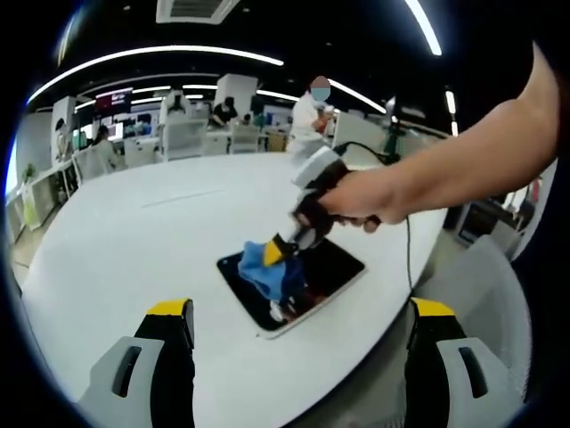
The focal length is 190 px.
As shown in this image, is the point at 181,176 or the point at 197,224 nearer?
the point at 197,224

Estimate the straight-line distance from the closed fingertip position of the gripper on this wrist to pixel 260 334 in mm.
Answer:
123

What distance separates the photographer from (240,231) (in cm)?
39.3

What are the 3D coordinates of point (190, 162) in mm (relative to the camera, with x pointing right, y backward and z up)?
(-580, -890, 301)

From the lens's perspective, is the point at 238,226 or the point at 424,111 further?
the point at 424,111

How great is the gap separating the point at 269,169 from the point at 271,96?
18.581 ft

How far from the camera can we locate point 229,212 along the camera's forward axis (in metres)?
0.458

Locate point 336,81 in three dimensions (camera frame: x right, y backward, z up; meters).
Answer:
(1.187, -4.445, 4.015)

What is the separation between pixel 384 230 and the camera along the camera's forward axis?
485 mm

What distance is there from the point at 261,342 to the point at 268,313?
1.71 inches

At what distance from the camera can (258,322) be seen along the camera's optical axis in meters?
0.208

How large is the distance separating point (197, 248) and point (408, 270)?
1.397ft

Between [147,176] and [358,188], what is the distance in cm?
88.7

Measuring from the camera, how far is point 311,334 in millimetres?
206

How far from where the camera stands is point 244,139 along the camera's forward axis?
10.017 feet

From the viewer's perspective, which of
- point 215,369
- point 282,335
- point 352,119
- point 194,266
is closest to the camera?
point 215,369

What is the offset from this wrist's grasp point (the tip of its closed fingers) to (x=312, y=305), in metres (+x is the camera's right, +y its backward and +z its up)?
(0.025, -0.120, -0.072)

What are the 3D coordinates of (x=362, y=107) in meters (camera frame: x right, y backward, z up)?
(2.204, -5.193, 3.627)

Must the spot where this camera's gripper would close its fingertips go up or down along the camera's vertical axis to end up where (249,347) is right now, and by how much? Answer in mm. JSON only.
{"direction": "down", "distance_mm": 101}

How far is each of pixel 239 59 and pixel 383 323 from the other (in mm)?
5990

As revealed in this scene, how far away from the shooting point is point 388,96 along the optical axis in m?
4.213

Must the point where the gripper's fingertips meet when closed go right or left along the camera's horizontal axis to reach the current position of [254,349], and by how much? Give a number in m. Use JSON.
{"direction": "left", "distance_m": 0.046}

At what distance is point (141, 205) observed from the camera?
0.420 metres

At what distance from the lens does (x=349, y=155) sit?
1.283 meters

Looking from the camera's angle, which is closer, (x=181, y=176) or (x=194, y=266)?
(x=194, y=266)

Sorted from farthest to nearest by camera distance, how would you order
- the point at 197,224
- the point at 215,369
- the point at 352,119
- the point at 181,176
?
the point at 352,119
the point at 181,176
the point at 197,224
the point at 215,369

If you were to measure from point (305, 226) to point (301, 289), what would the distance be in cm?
10.6
